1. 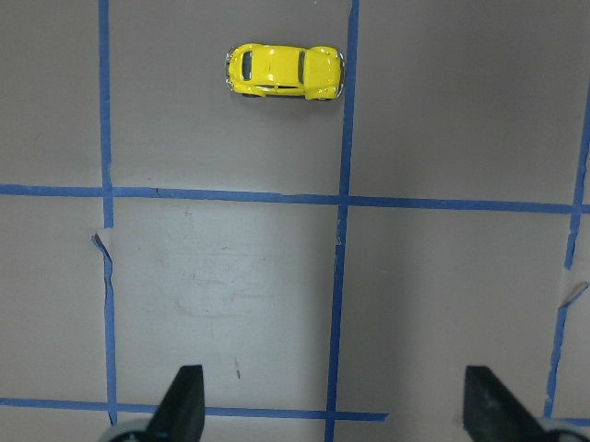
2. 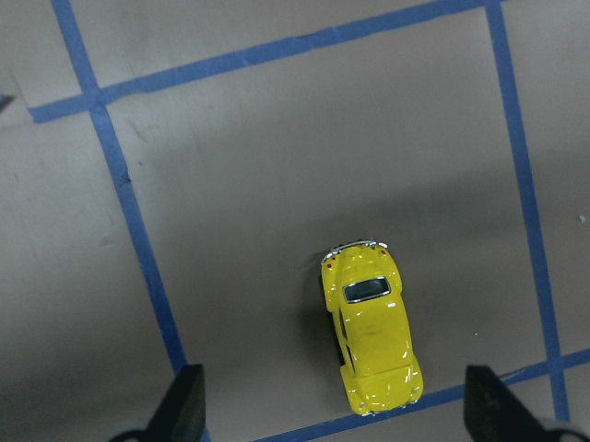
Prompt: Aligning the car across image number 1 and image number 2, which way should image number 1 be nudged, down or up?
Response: down

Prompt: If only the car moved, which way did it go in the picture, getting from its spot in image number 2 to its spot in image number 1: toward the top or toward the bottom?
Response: toward the top

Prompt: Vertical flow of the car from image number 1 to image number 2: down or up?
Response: down

